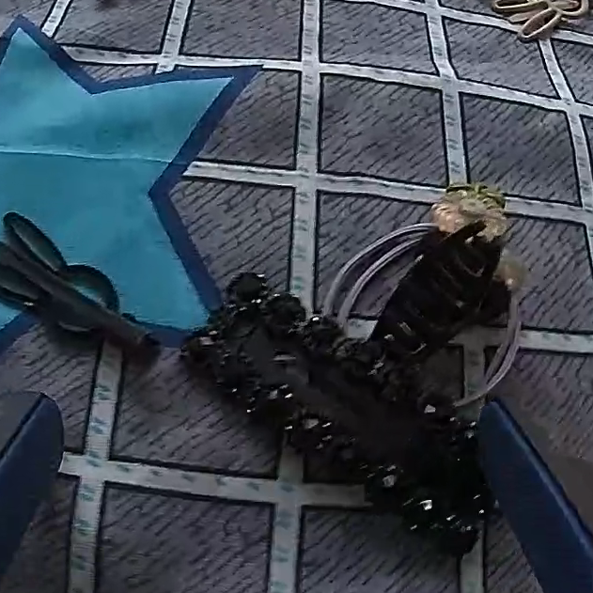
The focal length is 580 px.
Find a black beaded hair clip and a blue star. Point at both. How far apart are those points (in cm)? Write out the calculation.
Black beaded hair clip: at (353, 405), depth ≈ 11.9 cm
Blue star: at (82, 155), depth ≈ 15.3 cm
Gap across the image ≈ 9.1 cm
Depth gap = 15.3 - 11.9 = 3.4 cm
Straight-line distance = sqrt(gap across the image^2 + depth gap^2) = sqrt(9.1^2 + 3.4^2) = 9.7 cm
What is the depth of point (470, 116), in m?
0.165
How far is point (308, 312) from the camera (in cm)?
13.5
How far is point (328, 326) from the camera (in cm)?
12.8
